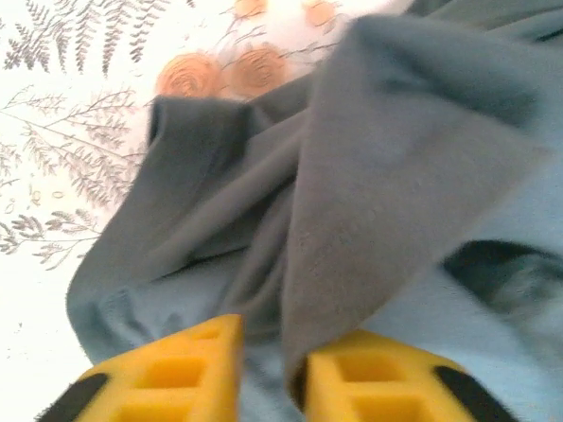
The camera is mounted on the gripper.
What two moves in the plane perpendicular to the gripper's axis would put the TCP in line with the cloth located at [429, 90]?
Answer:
0.042 m right, then 0.054 m up
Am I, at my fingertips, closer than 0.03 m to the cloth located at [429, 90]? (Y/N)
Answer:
N
